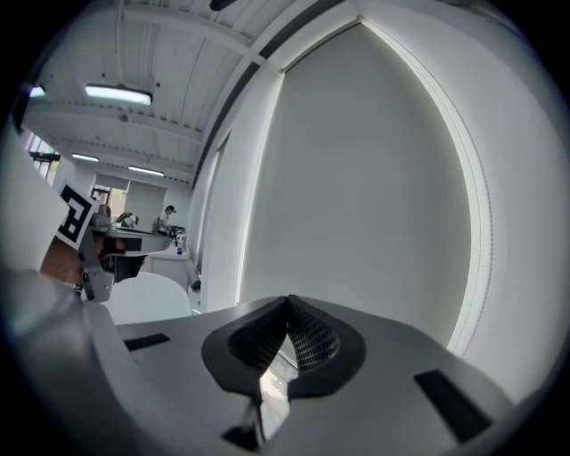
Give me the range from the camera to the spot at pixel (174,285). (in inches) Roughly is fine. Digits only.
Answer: 33
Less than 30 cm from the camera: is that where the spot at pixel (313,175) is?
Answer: nope
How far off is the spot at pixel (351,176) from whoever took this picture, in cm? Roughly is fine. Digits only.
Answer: 32
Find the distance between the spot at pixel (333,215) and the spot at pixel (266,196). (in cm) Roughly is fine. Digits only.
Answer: 37
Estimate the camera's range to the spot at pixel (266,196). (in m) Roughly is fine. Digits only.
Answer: 0.62
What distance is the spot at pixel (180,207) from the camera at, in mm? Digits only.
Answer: 4452
